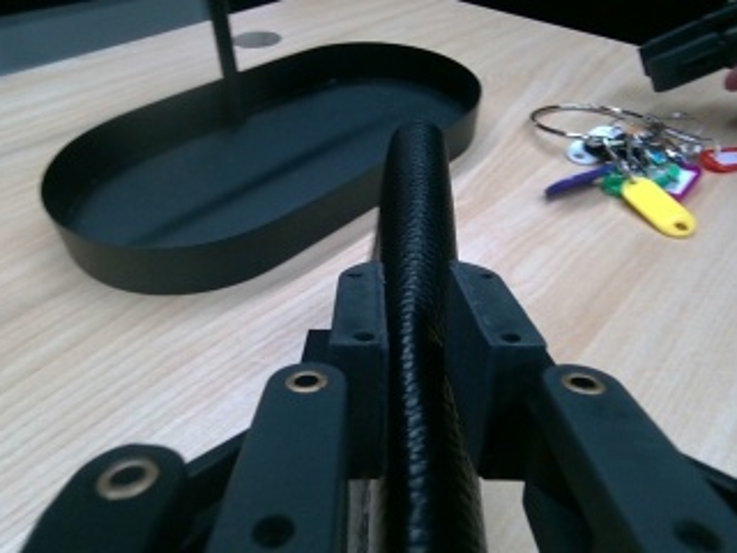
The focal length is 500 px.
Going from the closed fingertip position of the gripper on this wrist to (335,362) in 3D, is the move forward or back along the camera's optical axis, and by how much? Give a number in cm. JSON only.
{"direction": "back", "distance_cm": 3.7}

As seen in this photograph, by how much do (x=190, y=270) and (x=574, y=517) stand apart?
0.205 meters

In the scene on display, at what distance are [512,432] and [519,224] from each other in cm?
22.3

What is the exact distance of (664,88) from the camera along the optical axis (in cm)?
32.9

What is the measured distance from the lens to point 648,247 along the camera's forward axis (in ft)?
0.889

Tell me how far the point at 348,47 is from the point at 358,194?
0.188m

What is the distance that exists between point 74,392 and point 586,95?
414 millimetres

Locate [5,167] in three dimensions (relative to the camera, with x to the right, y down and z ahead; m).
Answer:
(-0.240, -0.072, 0.327)

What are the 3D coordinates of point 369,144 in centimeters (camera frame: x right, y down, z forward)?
(0.1, -9.3, 35.2)

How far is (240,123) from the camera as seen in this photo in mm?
366

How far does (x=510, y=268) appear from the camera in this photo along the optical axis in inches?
10.22

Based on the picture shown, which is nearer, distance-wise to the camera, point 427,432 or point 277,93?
point 427,432

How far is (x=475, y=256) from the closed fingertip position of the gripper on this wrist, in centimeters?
16.1

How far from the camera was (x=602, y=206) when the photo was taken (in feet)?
0.979

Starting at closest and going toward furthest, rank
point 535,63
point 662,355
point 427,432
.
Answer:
point 427,432, point 662,355, point 535,63

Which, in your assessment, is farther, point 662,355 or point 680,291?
point 680,291

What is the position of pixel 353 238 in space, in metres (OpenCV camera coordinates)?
(-0.008, -0.021, 0.277)

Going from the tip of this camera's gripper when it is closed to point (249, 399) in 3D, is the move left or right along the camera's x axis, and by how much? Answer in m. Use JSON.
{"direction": "left", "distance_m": 0.057}

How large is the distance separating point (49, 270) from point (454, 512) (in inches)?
9.94

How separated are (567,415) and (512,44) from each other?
0.512m

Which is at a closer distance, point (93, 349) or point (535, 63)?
point (93, 349)

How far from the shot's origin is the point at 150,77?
0.437 metres

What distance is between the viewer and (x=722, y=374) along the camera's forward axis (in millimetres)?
212

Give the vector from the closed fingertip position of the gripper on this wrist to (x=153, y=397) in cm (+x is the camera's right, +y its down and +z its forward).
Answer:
(-9.7, 4.2, 8.9)

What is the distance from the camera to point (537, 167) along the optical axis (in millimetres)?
330

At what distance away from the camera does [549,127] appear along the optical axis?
0.353 meters

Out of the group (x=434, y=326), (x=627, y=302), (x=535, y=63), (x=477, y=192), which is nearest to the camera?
(x=434, y=326)
